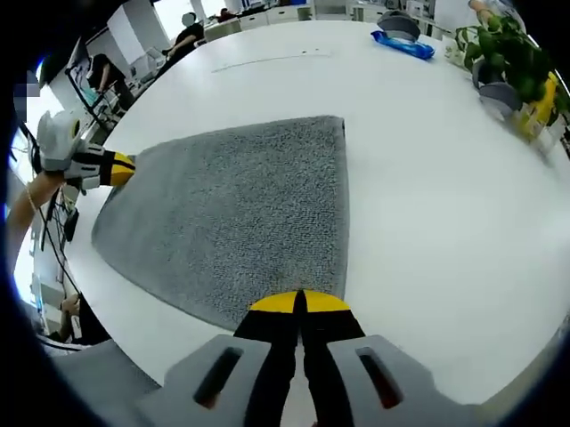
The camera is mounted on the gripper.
Query: Work out how far the point at (244, 297) is from the white counter located at (427, 205). [mm]
Result: 163 mm
Query: Estimate, in the real 3D scene, the distance from the point at (233, 215) to the point at (215, 213). [mm]
Result: 17 mm
Query: Estimate how far from the lens the white counter located at (427, 205) is. [mm]
Result: 135 mm
